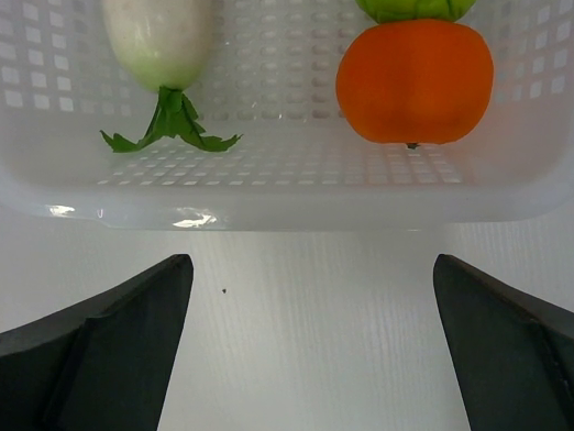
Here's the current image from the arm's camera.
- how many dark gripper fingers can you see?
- two fingers
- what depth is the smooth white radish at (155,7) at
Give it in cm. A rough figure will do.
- 21 centimeters
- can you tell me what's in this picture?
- a white plastic basket holding a white radish-like vegetable, a round orange fruit and something green sits on a pale surface, with two dark gripper fingers in front of it.
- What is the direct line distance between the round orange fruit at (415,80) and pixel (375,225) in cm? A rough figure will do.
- 7 centimeters
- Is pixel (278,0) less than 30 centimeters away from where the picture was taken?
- Yes
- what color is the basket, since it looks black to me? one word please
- white
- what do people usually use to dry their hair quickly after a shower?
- a hair dryer
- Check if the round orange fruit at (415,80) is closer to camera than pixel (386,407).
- Yes
